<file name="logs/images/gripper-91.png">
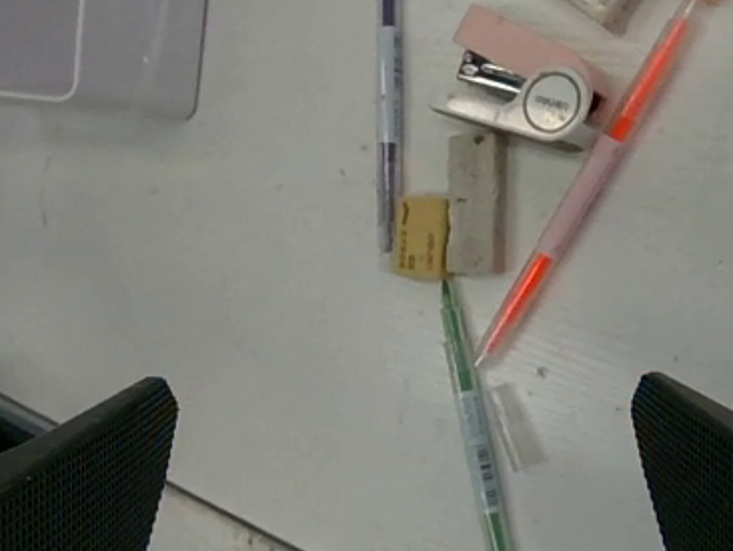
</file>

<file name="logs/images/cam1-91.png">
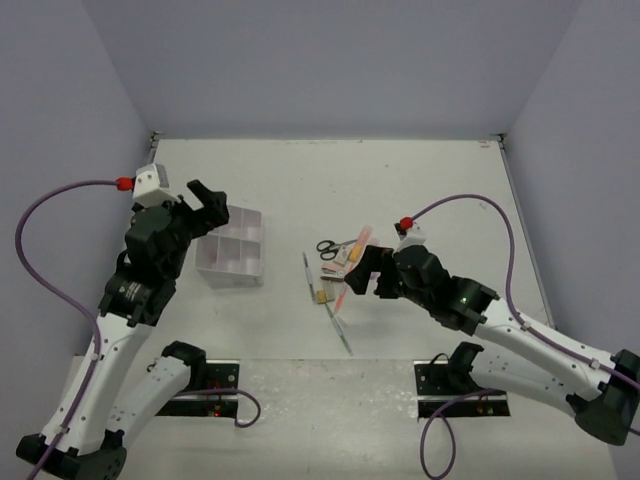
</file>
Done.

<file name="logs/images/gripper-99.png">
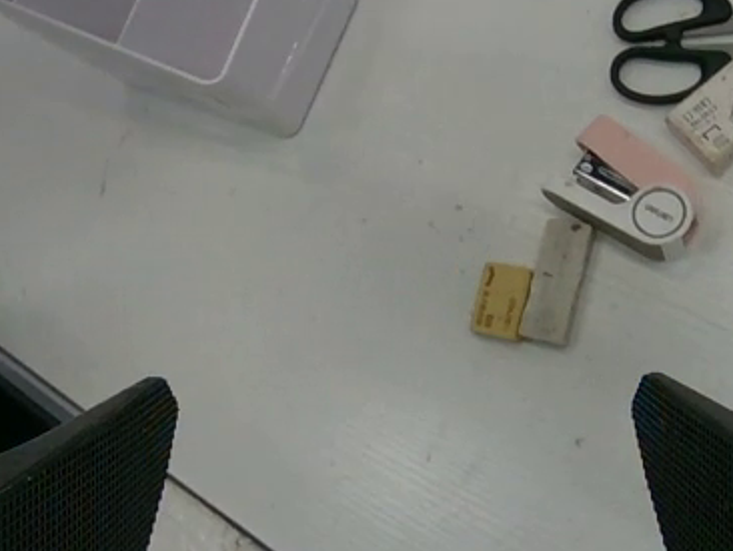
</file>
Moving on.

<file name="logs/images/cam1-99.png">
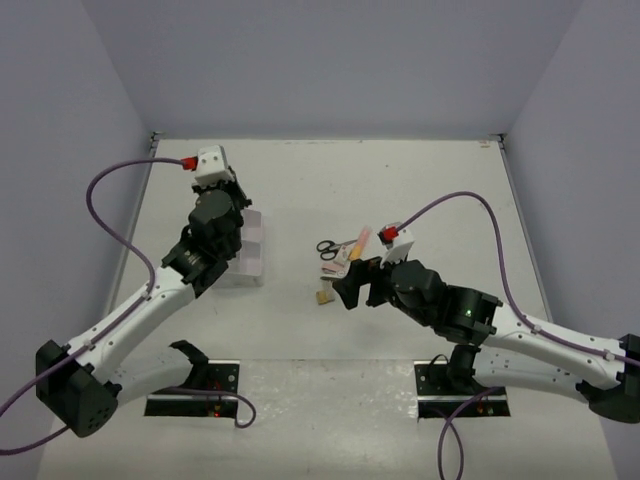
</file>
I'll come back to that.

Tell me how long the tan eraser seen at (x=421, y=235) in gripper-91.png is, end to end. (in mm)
Approximately 33 mm.
